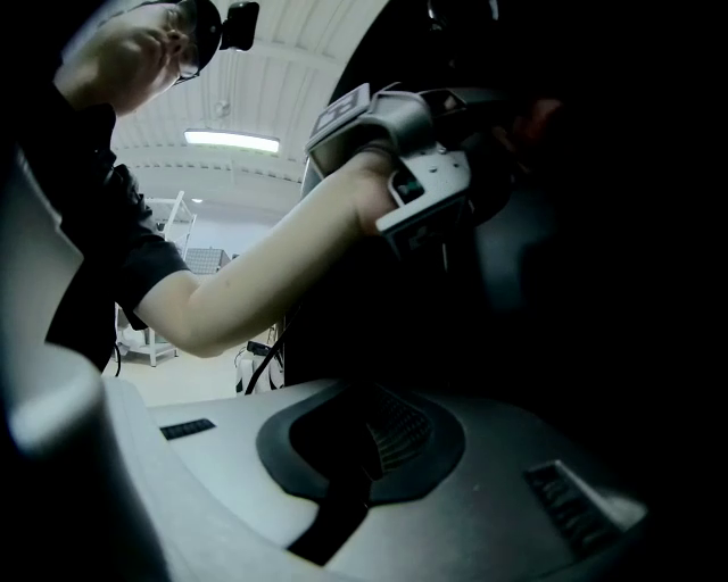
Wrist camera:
How far from the camera would you say the spot at (304,206) is in inches?
It's about 5.0 inches away.
Which has the larger distance to the camera, the spot at (316,225) or the spot at (274,373)?
My answer is the spot at (274,373).
Estimate the distance that separates the spot at (304,206) and the spot at (274,373). Answer in inches.
Approximately 47.4 inches.
Distance of the spot at (295,183) from the lens in inches?
98.3 inches from the camera.
